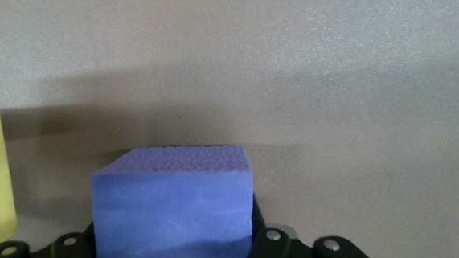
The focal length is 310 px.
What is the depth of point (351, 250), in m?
0.102
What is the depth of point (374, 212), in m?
0.174
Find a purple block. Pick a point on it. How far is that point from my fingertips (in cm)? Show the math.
Where the fingertips would meet: pixel (183, 206), depth ≈ 16.4 cm
Purple block: pixel (172, 207), depth ≈ 11.1 cm
Ahead = object depth − fingertip depth = 11.1 − 16.4 = -5.3 cm
Right of the fingertips ≈ 0.0 cm
Down from the fingertips ≈ -1.8 cm
Distance = √(ahead² + right² + down²) = √((-5.3)² + 0.0² + (-1.8)²) = 5.6 cm
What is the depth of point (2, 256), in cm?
10.1
